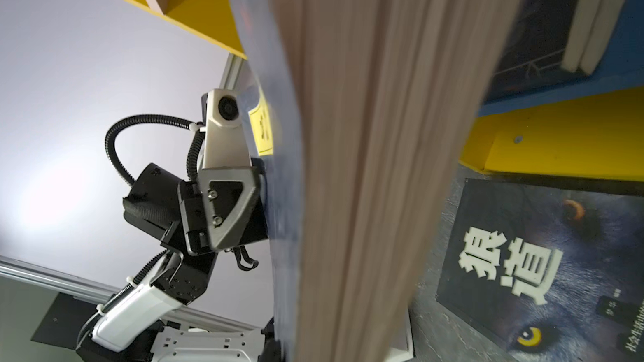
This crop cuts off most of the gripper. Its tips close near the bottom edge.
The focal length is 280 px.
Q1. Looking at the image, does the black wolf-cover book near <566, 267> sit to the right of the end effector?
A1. Yes.

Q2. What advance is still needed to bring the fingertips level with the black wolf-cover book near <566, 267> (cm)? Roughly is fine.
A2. 11cm.

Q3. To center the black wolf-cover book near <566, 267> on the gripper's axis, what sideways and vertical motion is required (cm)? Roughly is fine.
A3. 22cm to the right; 6cm down.

